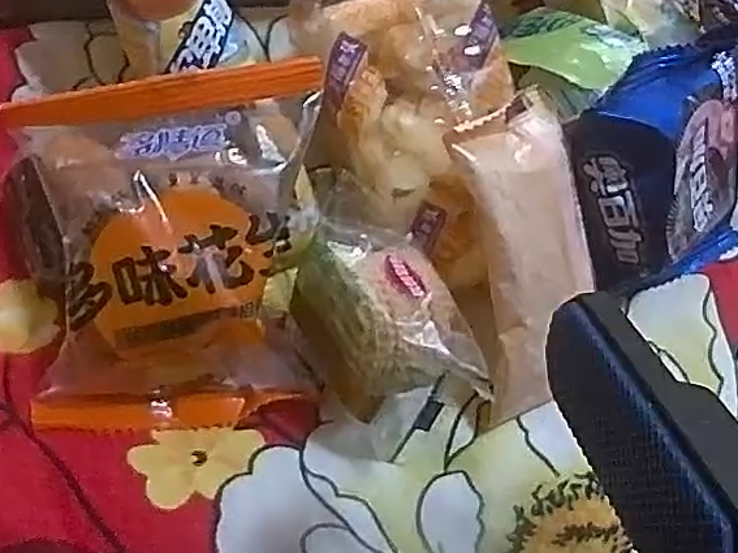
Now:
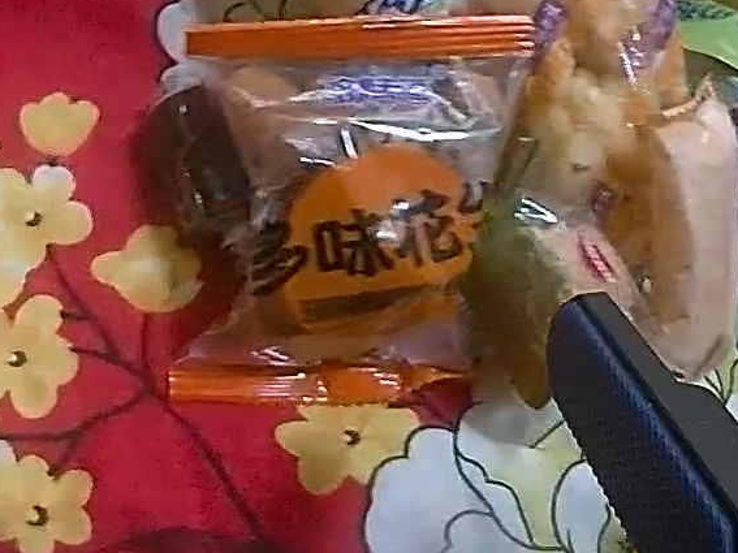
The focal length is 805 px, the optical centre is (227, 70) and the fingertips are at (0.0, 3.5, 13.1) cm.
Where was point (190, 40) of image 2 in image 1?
[7, 115]
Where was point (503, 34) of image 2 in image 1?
[292, 76]
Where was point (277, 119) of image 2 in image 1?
[81, 174]
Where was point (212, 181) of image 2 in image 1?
[47, 235]
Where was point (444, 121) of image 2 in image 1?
[232, 161]
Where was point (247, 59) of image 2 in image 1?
[61, 125]
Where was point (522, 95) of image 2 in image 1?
[321, 130]
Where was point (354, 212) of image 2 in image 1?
[144, 249]
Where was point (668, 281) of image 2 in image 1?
[498, 292]
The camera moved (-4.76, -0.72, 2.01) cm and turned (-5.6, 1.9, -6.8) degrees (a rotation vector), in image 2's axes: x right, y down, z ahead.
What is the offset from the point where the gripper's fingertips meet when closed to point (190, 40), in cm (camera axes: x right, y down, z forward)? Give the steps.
In image 1: (7, 115)
Lens distortion: small
Without the rotation = (7, 115) rotated by (5.6, -1.9, 6.8) degrees = (-21, 8)
Shift in x = -21 - 190 = -211 px
Pixels from centre = -21 - 227 = -248 px
Depth = (focal length * move right - pixels from centre * move ahead) / shift = (805 * (-4.76) - (-248) * 2.01) / (-211) = (-3831.8 - (-498.48)) / (-211) = -3333.32 / (-211) = 15.8 cm
Right of the camera = (x - centre x) * depth / focal length = (190 - 227) * 15.8 / 805 = -0.7 cm
Down from the camera = (y - centre y) * depth / focal length = (40 - 70) * 15.8 / 805 = -0.6 cm
From the fingertips = (right, down, depth) - fingertips = (-0.7, -0.6, 15.8) - (0.0, 3.5, 13.1) = (-0.7, -4.1, 2.7) cm
Between the fingers? no
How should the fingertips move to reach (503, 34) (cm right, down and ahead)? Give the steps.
In image 1: (292, 76)
Lens distortion: small
Without the rotation = (292, 76) rotated by (5.6, -1.9, 6.8) degrees = (269, 3)
Shift in x = 269 - 503 = -234 px
Pixels from centre = 269 - 227 = 42 px
Depth = (focal length * move right - pixels from centre * move ahead) / shift = (805 * (-4.76) - 42 * 2.01) / (-234) = (-3831.8 - 84.42) / (-234) = -3916.22 / (-234) = 16.7 cm
Right of the camera ≈ 6.0 cm
Down from the camera ≈ -0.8 cm
From the fingertips = (right, down, depth) - fingertips = (6.0, -0.8, 16.7) - (0.0, 3.5, 13.1) = (6.0, -4.3, 3.6) cm
Between the fingers? no
